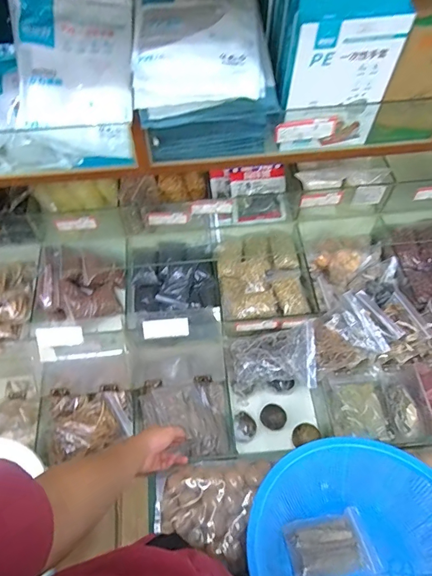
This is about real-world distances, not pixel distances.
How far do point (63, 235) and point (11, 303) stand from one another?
0.189 metres

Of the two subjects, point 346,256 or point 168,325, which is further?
point 346,256

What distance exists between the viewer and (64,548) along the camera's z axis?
43.3 centimetres

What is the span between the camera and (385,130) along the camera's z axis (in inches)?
25.32

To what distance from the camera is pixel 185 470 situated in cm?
76.5

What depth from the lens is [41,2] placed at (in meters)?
0.579

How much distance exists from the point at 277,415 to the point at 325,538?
0.845 feet

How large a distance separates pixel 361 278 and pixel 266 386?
1.049ft

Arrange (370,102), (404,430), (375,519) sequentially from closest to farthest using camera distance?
(370,102), (375,519), (404,430)

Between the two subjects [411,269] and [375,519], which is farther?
[411,269]

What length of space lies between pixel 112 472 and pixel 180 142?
19.45 inches

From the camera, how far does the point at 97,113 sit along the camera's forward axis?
0.635m

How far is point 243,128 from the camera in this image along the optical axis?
2.019 feet

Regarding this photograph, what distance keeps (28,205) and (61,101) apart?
0.341 meters

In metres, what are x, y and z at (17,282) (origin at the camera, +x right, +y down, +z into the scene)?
(-0.474, -0.013, 0.942)

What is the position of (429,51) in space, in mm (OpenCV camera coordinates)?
(278, -308, 550)

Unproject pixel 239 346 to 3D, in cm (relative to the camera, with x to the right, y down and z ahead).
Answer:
(4.8, 12.5, 85.5)

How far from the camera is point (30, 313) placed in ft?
2.865

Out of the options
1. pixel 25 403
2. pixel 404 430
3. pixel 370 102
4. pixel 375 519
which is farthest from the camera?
pixel 25 403

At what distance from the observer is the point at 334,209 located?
3.024ft

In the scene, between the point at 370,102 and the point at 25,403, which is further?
the point at 25,403

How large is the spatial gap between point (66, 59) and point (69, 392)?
618 millimetres

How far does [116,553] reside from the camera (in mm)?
403
